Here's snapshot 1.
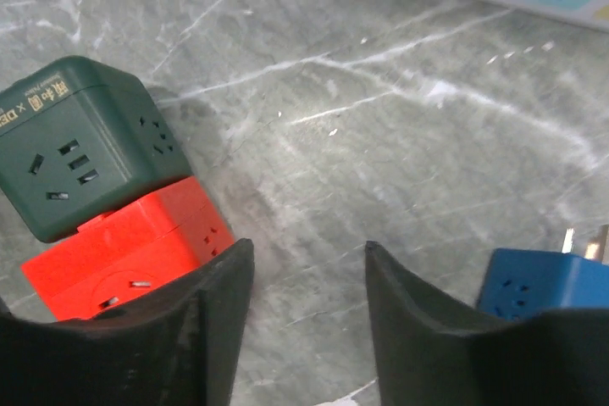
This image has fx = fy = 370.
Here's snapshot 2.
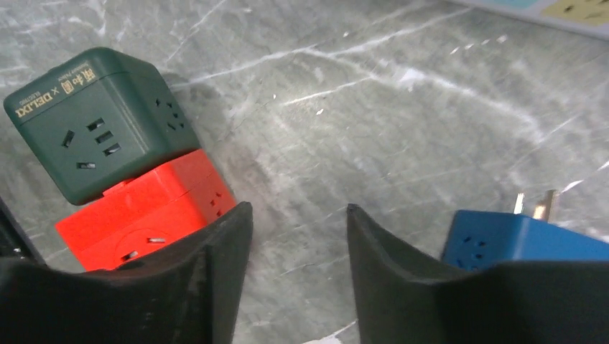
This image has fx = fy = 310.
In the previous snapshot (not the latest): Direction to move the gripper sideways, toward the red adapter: left.
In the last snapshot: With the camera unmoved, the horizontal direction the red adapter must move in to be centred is right.
